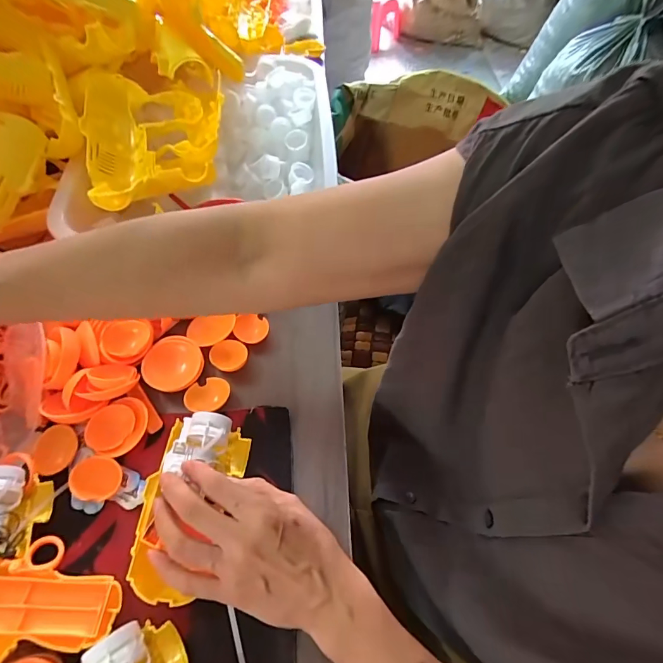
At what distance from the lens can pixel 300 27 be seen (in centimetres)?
76.3

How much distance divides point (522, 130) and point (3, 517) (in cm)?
42.9

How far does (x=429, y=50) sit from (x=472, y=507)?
8.183ft

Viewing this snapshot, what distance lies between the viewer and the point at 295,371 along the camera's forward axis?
408mm

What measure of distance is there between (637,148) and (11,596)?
18.00 inches

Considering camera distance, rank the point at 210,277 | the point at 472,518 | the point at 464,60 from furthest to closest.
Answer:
the point at 464,60 → the point at 472,518 → the point at 210,277

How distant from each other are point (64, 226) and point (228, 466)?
0.283 m

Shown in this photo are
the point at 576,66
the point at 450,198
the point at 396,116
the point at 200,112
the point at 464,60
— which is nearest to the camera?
the point at 450,198

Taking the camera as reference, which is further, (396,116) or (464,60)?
(464,60)

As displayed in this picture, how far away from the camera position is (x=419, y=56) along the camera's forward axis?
211.5 centimetres

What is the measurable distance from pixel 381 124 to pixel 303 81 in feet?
1.305

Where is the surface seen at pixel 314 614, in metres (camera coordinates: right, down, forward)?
(-0.013, 0.191, 0.264)

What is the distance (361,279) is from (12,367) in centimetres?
33.8

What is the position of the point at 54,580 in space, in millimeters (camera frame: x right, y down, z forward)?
(-204, 182, 280)

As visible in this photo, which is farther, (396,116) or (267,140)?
(396,116)

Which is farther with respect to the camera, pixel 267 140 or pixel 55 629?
pixel 267 140

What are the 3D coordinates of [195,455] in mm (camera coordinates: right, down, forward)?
(-114, 103, 323)

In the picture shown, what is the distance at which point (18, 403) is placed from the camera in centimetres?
35.2

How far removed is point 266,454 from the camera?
14.13 inches

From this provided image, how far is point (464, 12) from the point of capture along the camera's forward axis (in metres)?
2.060

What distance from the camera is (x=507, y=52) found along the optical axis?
2.099 meters

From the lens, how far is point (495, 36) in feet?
6.898

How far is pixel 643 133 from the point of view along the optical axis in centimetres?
17.4
